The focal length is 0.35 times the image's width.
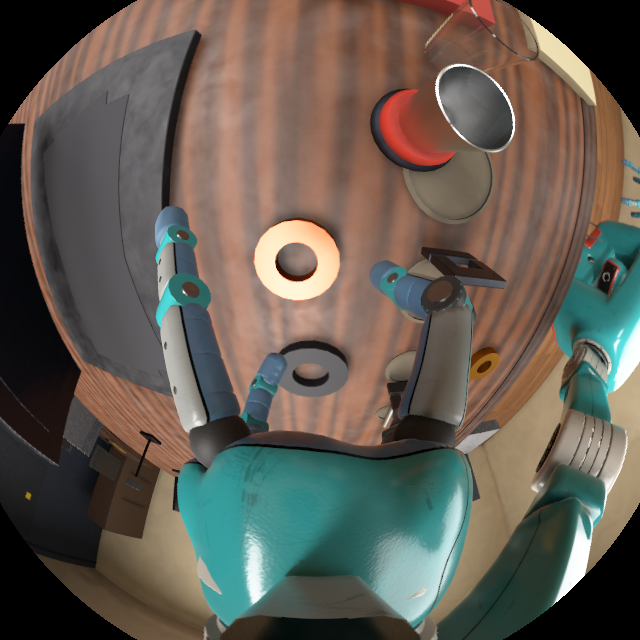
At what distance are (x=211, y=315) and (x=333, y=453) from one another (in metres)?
0.318

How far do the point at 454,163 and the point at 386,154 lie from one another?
8.5cm

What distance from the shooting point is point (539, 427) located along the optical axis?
1711 mm

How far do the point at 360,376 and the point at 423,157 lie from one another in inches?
13.27

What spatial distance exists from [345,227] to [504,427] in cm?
416.9

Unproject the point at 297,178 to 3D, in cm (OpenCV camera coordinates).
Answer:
(-2.4, -14.8, 19.9)

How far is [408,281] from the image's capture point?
0.077 meters

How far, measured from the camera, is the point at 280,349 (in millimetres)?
339

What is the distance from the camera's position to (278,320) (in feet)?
1.006

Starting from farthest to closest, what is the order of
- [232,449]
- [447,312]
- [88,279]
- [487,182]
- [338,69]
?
[88,279], [487,182], [338,69], [447,312], [232,449]

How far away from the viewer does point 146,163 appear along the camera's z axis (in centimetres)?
15.5

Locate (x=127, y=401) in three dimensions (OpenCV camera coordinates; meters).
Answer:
(-0.640, 0.271, 0.507)

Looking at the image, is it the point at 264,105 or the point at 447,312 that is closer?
the point at 447,312

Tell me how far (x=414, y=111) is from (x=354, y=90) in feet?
0.311

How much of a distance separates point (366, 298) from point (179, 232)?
0.805 feet

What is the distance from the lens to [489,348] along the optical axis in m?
0.335

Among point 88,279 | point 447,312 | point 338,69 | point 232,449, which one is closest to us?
point 232,449

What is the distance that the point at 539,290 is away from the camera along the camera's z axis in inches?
10.34

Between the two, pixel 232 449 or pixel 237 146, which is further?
pixel 237 146

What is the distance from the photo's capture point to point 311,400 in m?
0.420

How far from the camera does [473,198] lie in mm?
195

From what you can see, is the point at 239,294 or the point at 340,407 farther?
the point at 340,407

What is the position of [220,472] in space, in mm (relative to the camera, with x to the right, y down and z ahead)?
(-17, 25, 28)
